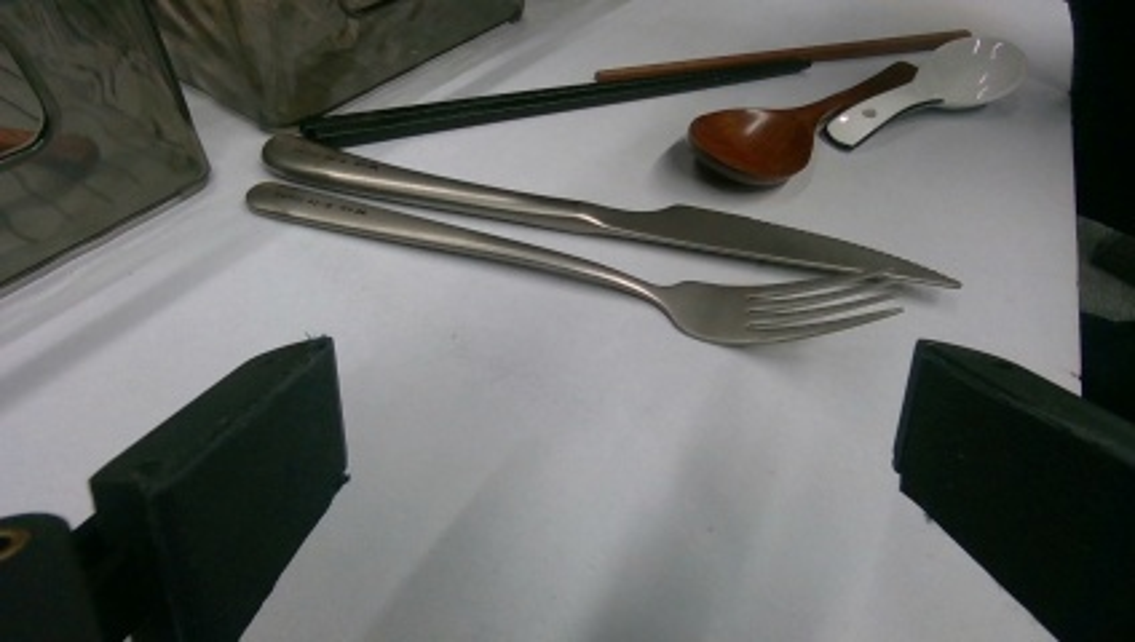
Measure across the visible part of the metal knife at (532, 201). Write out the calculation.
Actual size ≈ 22.7 cm
Endpoints: (262, 154), (945, 275)
Size in the image = √((945 - 262)² + (275 - 154)²) = 694 px
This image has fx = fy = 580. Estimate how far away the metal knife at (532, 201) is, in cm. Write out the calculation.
Distance = focal length · actual size / size in the image = 580 · 22.7 / 694 = 19.0 cm
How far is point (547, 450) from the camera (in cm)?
14.2
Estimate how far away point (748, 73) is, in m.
0.274
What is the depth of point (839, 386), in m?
0.167
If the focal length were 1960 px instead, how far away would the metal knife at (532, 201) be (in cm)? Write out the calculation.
Distance = focal length · actual size / size in the image = 1960 · 22.7 / 694 = 64.1 cm
